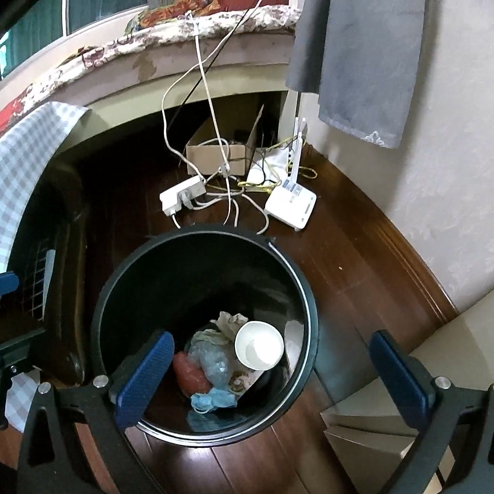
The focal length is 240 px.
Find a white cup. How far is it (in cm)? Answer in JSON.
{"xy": [258, 344], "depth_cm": 32.0}
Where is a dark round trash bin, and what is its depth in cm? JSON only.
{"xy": [175, 283], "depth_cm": 31.9}
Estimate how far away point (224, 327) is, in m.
0.38
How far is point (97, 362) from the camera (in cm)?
17.3
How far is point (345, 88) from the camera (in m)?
0.26
